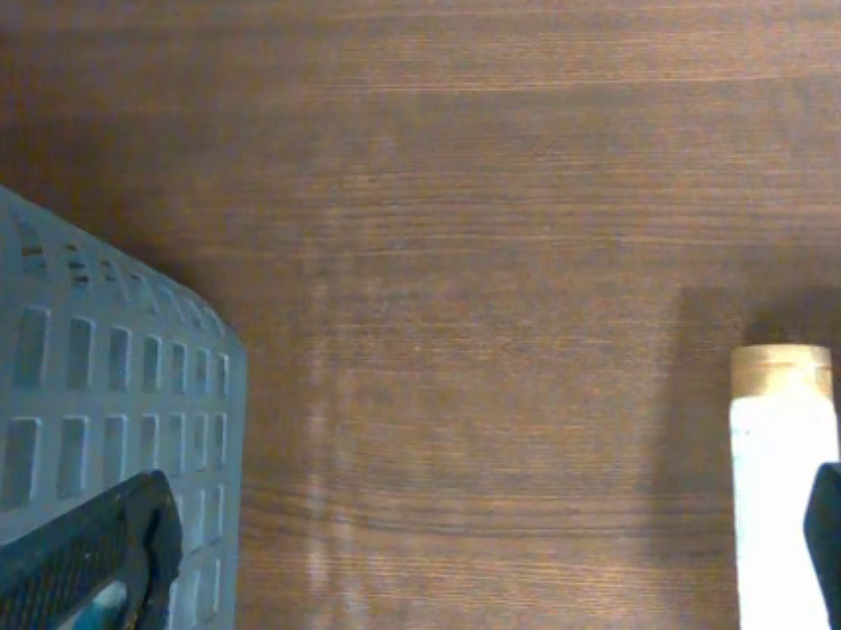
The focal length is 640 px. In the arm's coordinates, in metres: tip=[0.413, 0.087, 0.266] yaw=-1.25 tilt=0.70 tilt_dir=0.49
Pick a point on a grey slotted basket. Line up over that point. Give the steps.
Grey slotted basket: pixel (54, 363)
Spot straight below the gripper: (563, 448)
Gap right in the image ≈ -0.166 m
Gap up in the image ≈ 0.031 m
Image right, in the arm's axes = (cos(yaw), sin(yaw)) = (cos(-1.25), sin(-1.25)) = (0.315, -0.949)
Image up, in the arm's axes = (-sin(yaw), cos(yaw)) = (0.949, 0.315)
Move = gap right × image right + gap up × image up = -0.166 × (0.315, -0.949) + 0.031 × (0.949, 0.315) = (-0.023, 0.167) m
New position = tip + move = (0.413, 0.087) + (-0.023, 0.167) = (0.390, 0.254) m
Length of the move = √((-0.023)² + 0.167²) = 0.169 m
Lined up before moving (within 0.02 m)? 0.169 ≥ 0.02, so no
